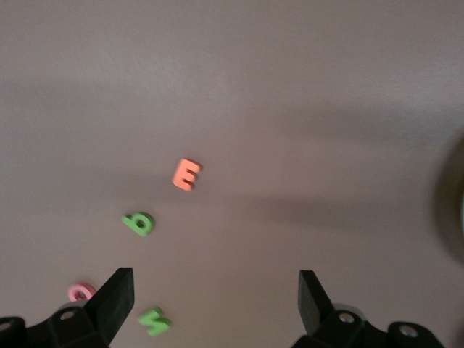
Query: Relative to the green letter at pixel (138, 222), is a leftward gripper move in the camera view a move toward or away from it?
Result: toward
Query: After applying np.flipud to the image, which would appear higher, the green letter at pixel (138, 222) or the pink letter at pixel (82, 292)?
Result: the pink letter
